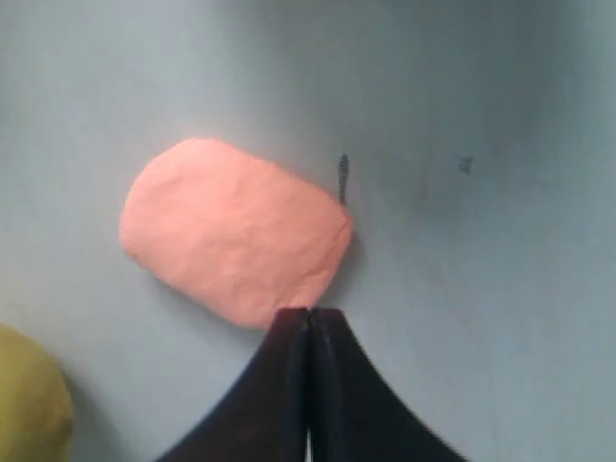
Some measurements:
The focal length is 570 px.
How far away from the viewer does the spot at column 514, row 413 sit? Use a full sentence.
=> The distance between the lens and the spot at column 514, row 413 is 0.175 meters.
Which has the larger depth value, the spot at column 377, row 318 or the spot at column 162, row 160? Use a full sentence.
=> Between the spot at column 377, row 318 and the spot at column 162, row 160, the more distant from the lens is the spot at column 377, row 318.
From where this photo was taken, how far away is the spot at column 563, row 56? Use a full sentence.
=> The spot at column 563, row 56 is at a depth of 0.138 meters.
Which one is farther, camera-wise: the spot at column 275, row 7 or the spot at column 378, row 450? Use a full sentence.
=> Between the spot at column 275, row 7 and the spot at column 378, row 450, the more distant from the lens is the spot at column 275, row 7.
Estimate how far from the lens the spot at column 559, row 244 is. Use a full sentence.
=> The camera sees the spot at column 559, row 244 at a depth of 0.155 meters.
